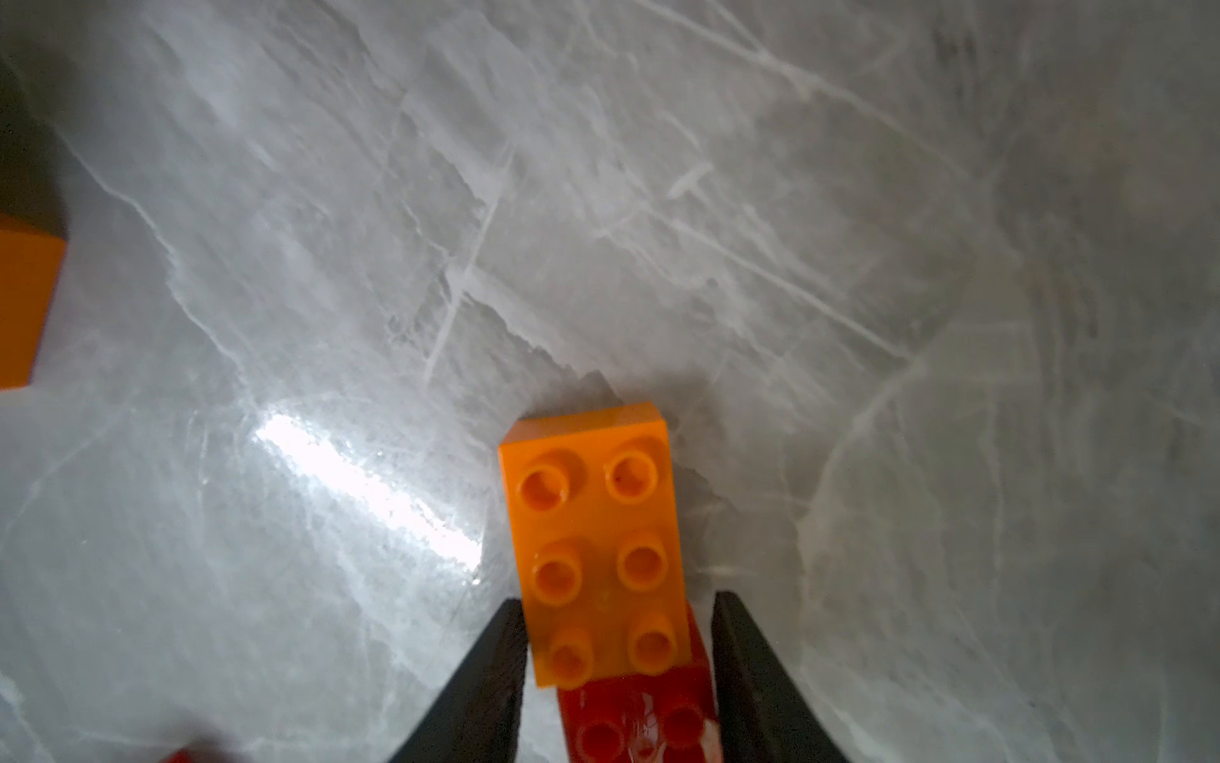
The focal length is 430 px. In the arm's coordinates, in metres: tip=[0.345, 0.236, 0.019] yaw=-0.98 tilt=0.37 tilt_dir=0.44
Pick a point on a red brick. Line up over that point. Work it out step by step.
Red brick: pixel (634, 720)
Spot straight below the gripper: (610, 624)
Offset right in the picture ≈ 0.004 m
Offset up in the picture ≈ -0.011 m
Picture right, in the arm's axes = (cos(yaw), sin(yaw)) = (cos(-0.98), sin(-0.98)) = (0.557, -0.830)
Picture up, in the arm's axes = (-sin(yaw), cos(yaw)) = (0.830, 0.557)
Move = offset right × picture right + offset up × picture up = 0.004 × (0.557, -0.830) + (-0.011) × (0.830, 0.557) = (-0.007, -0.009) m
Goal = tip + move = (0.345, 0.236) + (-0.007, -0.009) = (0.338, 0.227) m
Length of the move = √((-0.007)² + (-0.009)²) = 0.011 m
Lined up before moving (within 0.02 m)? 0.011 < 0.02, so yes
